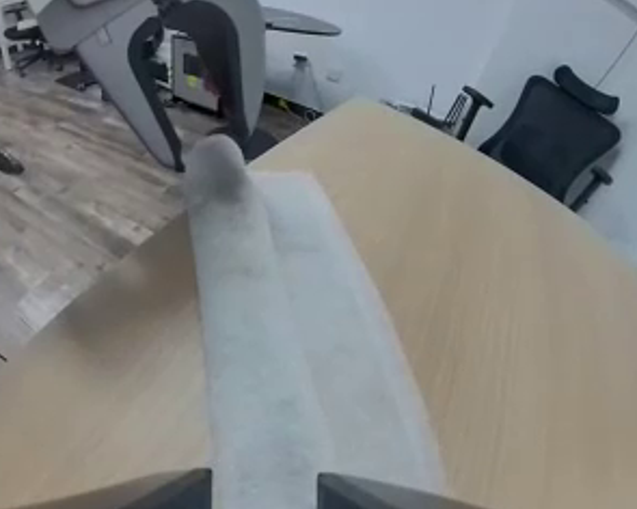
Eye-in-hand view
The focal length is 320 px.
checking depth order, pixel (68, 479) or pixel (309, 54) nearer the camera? pixel (68, 479)
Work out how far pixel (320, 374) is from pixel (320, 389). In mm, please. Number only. 9
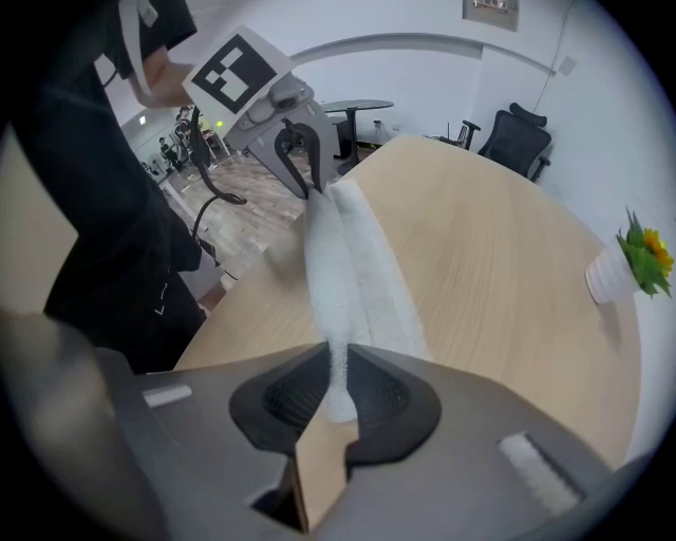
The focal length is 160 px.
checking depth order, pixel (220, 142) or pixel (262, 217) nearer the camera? pixel (262, 217)
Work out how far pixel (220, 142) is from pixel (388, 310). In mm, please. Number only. 5636
